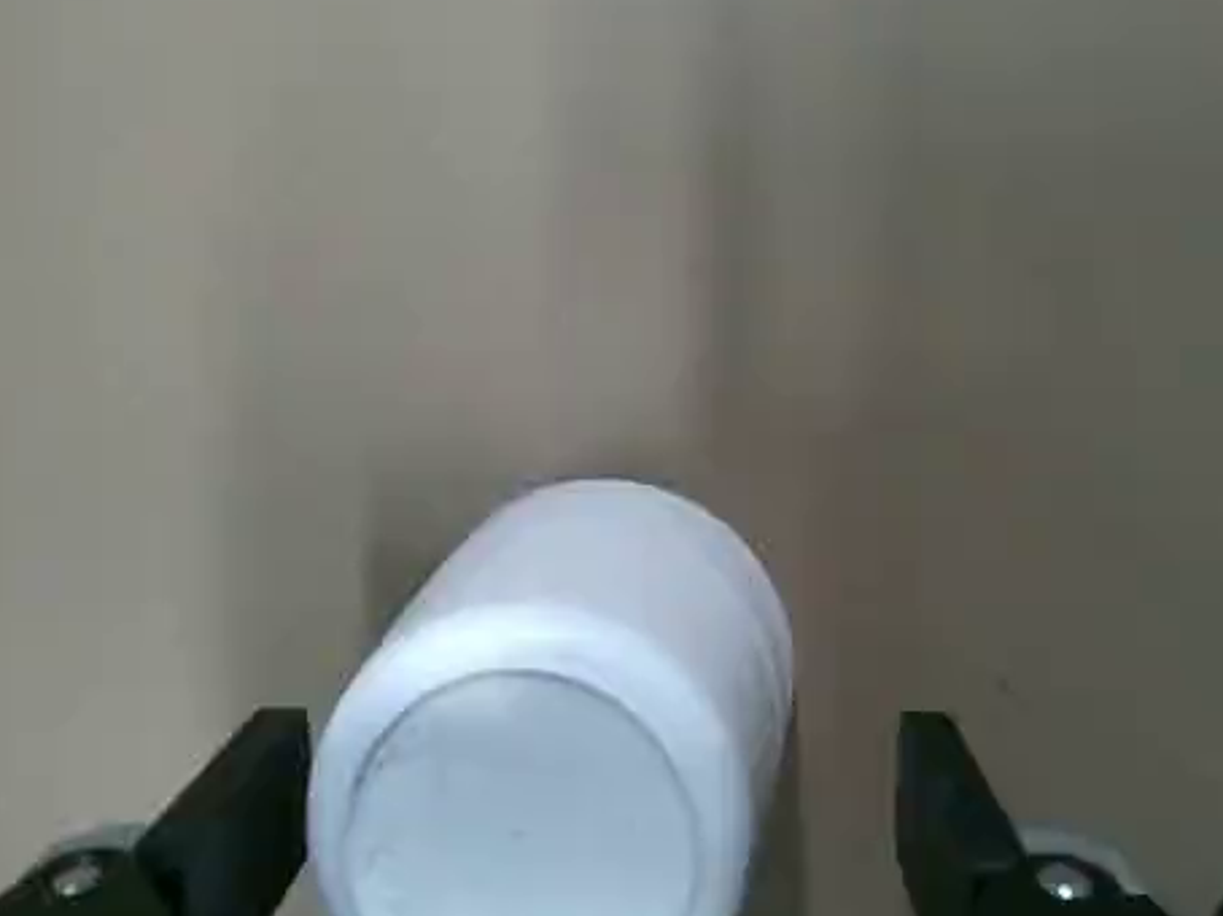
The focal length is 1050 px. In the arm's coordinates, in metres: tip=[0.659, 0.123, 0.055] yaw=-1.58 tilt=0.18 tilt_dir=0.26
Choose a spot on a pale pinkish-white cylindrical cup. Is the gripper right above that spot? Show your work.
Pale pinkish-white cylindrical cup: pixel (553, 769)
Where the gripper would land: (612, 741)
Gap right in the picture: about -0.004 m
Gap up in the picture: about 0.005 m (as if seen from straight overhead; perspective puts the point's pixel below the landing spot)
Picture right, in the arm's axes = (cos(yaw), sin(yaw)) = (cos(-1.58), sin(-1.58)) = (-0.009, -1.000)
Picture up, in the arm's axes = (-sin(yaw), cos(yaw)) = (1.000, -0.009)
Move = gap right * picture right + gap up * picture up = -0.004 * (-0.009, -1.000) + 0.005 * (1.000, -0.009) = (0.005, 0.004) m
Goal = tip + move = (0.659, 0.123) + (0.005, 0.004) = (0.664, 0.127) m
Distance to move = sqrt(0.005^2 + 0.004^2) = 0.006 m
Lined up (within 0.02 m)? 0.006 < 0.02, so yes
